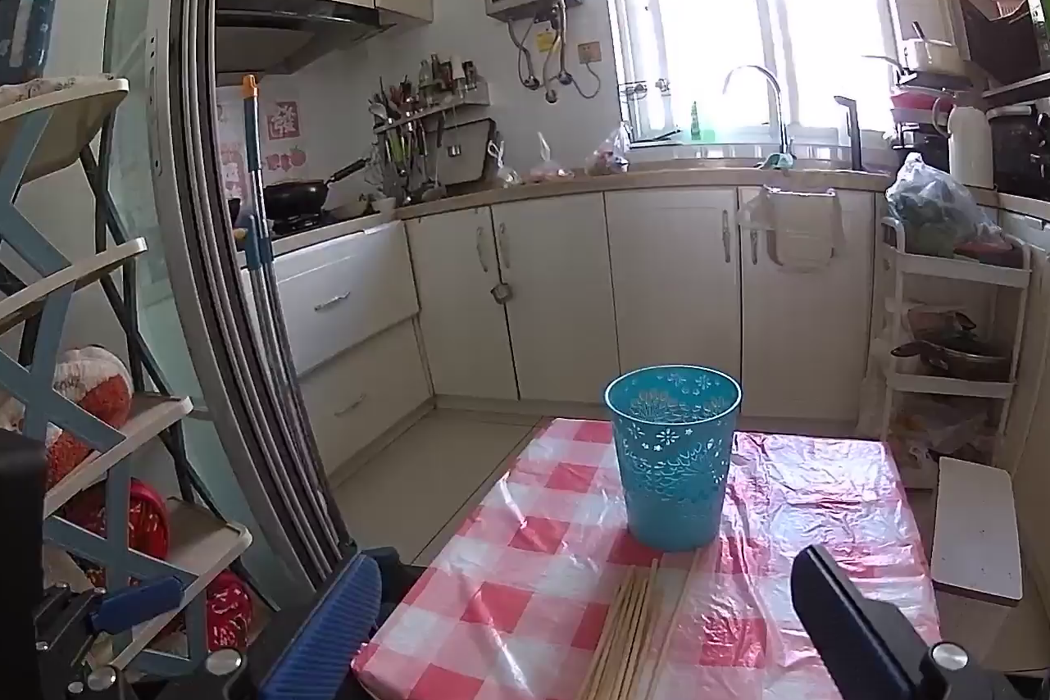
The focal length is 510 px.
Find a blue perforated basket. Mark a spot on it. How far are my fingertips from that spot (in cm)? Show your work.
Where the fingertips would meet: at (590, 552), depth ~ 12.9 cm
Blue perforated basket: at (670, 443), depth ~ 43.1 cm
Forward = object depth - fingertip depth = 43.1 - 12.9 = 30.2 cm
Right of the fingertips ~ 7.1 cm
Down from the fingertips ~ -1.0 cm
Straight-line distance = sqrt(forward**2 + right**2 + down**2) = sqrt(30.2**2 + 7.1**2 + (-1.0)**2) = 31.0 cm
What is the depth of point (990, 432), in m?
0.992
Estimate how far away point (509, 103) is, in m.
1.755
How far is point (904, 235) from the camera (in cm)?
88.6
